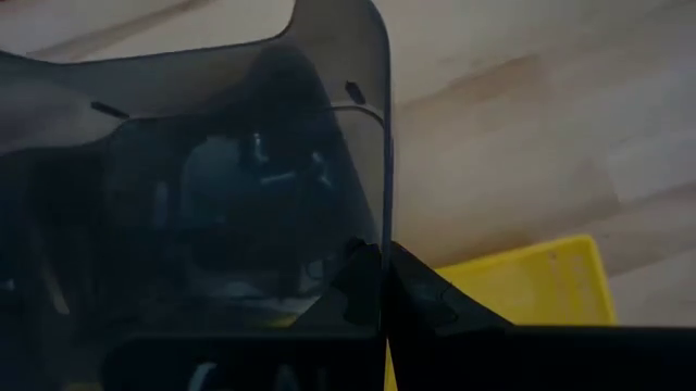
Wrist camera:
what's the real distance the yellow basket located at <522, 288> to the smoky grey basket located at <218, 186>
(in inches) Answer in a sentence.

The estimated distance from the smoky grey basket located at <218, 186> to the yellow basket located at <522, 288> is 10.4 in.

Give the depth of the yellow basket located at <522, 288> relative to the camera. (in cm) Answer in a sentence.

The camera sees the yellow basket located at <522, 288> at a depth of 28.3 cm.

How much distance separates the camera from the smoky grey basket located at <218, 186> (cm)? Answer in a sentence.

The z-distance from the camera to the smoky grey basket located at <218, 186> is 29.6 cm.

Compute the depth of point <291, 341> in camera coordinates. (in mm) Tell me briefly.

The distance between the lens and point <291, 341> is 34 mm.

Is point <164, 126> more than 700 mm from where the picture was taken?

Nope

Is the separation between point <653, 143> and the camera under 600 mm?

Yep

